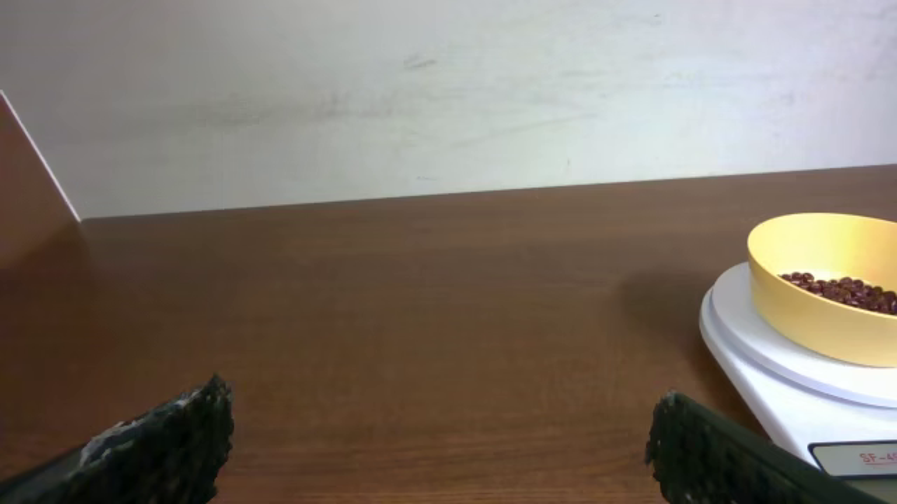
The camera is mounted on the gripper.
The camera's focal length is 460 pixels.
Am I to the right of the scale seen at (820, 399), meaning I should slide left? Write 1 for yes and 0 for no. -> 0
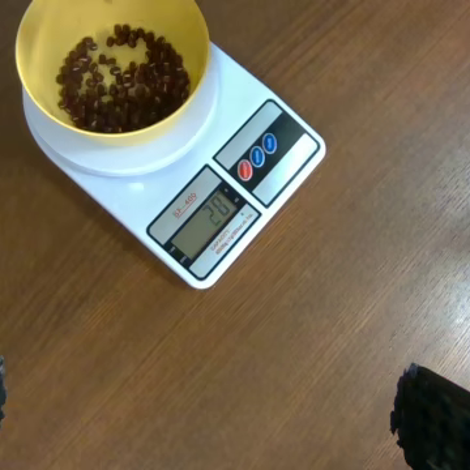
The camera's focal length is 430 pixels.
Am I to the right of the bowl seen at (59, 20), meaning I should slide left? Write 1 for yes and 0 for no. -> 1
